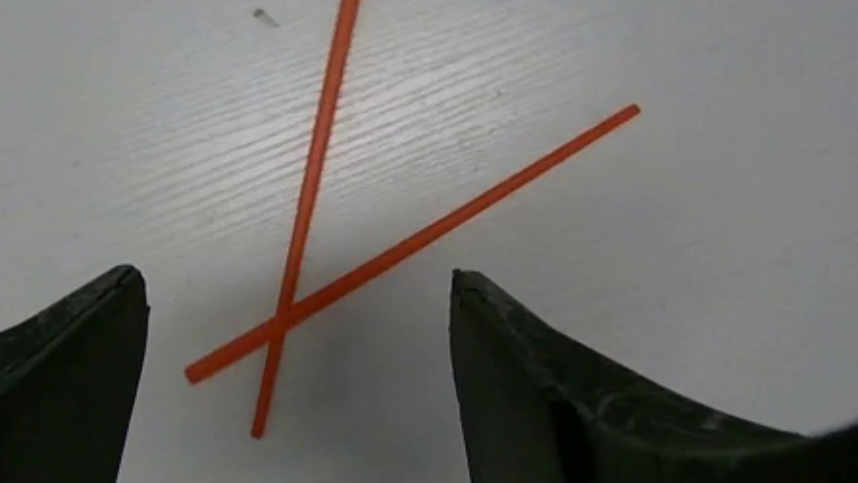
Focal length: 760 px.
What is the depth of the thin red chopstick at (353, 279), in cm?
27.7
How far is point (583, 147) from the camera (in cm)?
27.3
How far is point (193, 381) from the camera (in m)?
0.28
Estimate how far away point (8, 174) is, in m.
0.29
